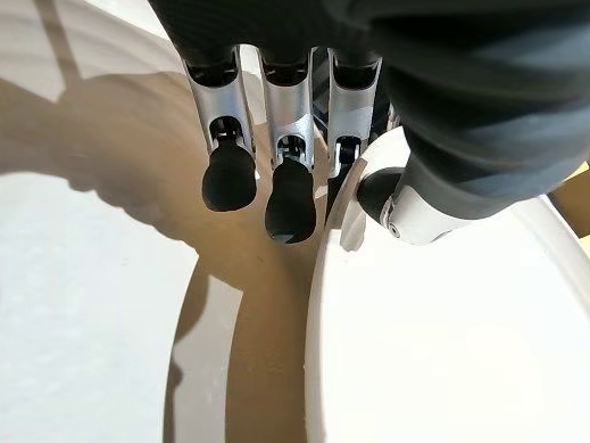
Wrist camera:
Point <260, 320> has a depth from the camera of 141 mm.
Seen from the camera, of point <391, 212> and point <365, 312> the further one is point <365, 312>.
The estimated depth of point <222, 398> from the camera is 118 mm.
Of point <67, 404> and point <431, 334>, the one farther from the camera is point <431, 334>.
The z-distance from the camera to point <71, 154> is 119 mm.
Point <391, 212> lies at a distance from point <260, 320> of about 70 mm.
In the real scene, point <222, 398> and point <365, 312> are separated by 58 mm, point to point.
